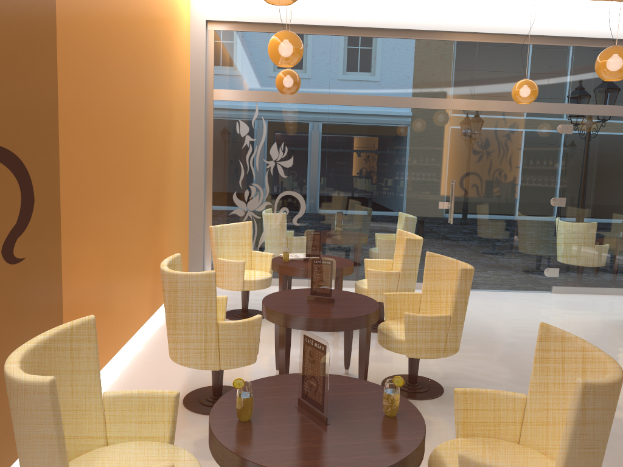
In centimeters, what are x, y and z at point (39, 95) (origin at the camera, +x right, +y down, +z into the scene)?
(-148, -76, 295)

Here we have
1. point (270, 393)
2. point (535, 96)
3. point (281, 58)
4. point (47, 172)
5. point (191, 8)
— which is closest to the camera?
point (270, 393)

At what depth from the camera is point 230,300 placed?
6.62m

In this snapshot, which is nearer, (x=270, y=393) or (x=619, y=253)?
(x=270, y=393)

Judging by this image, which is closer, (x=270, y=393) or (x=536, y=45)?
(x=270, y=393)

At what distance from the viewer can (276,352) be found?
14.2 feet

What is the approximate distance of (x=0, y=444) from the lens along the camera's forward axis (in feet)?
8.71

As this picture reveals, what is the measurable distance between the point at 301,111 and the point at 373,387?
17.4ft

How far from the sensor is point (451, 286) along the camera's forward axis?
4254 mm

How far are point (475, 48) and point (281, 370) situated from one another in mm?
5436

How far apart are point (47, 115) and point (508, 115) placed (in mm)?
6061

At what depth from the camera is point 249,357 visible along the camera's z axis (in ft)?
11.7

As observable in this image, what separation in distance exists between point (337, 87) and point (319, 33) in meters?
0.74

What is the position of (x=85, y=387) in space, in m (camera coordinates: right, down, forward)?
(-0.95, 0.65, 2.26)

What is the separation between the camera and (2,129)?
2580 millimetres

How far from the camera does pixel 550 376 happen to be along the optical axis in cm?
238

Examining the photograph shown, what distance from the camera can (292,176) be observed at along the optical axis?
7.35 meters

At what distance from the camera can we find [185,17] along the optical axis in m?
6.70

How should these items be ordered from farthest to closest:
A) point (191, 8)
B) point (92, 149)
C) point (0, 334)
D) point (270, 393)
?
1. point (191, 8)
2. point (92, 149)
3. point (0, 334)
4. point (270, 393)

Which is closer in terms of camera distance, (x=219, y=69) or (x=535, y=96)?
(x=535, y=96)

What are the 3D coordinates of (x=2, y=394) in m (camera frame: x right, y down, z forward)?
(-1.52, 0.79, 2.66)

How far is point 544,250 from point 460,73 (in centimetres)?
272

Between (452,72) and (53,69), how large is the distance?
5.49 metres
